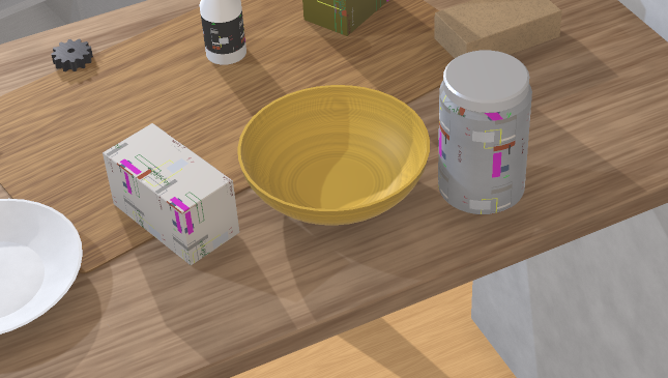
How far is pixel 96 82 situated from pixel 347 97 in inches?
11.89

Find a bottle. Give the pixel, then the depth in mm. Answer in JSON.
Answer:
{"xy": [222, 21], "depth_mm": 1382}

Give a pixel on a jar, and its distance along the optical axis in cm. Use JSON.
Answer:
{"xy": [484, 132], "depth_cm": 115.1}

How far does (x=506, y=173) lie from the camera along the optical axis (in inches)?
46.90

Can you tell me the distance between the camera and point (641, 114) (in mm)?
1330

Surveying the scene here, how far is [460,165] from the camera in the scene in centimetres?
118.9

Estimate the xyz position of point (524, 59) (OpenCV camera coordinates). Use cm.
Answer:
(21.3, -14.5, 140.9)

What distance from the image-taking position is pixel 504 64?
3.835 feet

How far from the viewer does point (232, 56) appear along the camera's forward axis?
1.42m

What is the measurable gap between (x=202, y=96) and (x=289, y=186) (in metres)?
0.19

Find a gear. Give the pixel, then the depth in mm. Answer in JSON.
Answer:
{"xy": [71, 55], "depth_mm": 1426}

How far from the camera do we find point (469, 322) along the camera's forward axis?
7.402 feet

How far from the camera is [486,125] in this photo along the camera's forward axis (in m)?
1.15

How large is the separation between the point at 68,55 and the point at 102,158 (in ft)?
0.58

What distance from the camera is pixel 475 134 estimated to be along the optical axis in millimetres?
1154

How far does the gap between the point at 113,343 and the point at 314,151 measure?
0.30m

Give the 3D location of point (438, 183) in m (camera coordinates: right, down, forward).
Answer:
(0.104, -0.005, 1.248)
